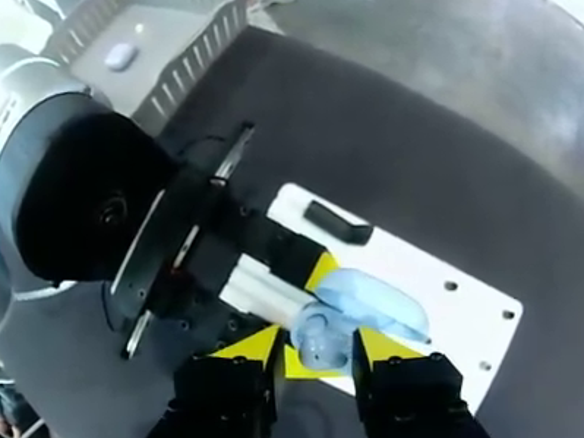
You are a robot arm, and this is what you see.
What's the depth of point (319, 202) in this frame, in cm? 28.4 cm
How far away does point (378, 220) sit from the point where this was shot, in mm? 302 mm
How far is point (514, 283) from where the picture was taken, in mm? 270 mm
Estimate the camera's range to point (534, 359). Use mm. 244 mm
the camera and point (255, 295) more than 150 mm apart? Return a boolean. true
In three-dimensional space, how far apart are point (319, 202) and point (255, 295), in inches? 4.3 in
